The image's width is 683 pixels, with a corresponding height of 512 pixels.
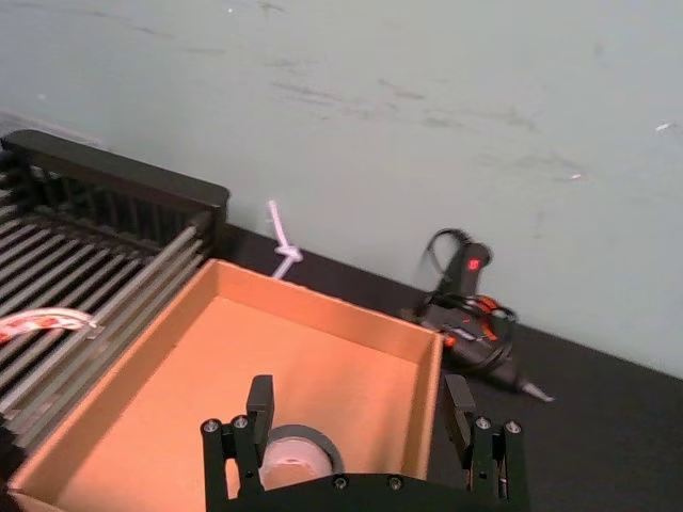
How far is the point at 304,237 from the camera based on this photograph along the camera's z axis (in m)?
0.451

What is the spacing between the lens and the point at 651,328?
0.389 meters

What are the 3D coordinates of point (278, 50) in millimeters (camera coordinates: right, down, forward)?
(-56, -179, 352)

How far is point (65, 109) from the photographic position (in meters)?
0.459

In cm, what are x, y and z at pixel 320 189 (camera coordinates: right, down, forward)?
(-2.3, -7.2, 41.3)

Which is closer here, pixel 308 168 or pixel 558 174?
pixel 558 174

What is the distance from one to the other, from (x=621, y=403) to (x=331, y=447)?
0.874 feet

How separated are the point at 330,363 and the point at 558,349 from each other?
22.2 cm

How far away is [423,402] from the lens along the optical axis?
0.291 m

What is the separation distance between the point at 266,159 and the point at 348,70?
0.120 m

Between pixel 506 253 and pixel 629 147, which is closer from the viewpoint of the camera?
pixel 629 147

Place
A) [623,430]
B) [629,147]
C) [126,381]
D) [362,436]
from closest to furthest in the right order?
[126,381] → [362,436] → [629,147] → [623,430]

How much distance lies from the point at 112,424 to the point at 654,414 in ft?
1.391

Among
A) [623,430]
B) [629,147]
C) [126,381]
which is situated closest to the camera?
[126,381]

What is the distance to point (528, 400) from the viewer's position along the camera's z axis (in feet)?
1.124

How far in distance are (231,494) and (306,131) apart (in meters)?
0.294

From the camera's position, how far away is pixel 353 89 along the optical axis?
1.152 ft

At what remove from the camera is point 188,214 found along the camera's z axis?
0.348 metres

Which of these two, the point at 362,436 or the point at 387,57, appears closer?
the point at 362,436

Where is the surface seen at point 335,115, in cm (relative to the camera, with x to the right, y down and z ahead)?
(-0.8, -12.9, 36.8)

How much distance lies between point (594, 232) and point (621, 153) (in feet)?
0.227

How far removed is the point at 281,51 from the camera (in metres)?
0.352

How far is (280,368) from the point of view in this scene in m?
0.326
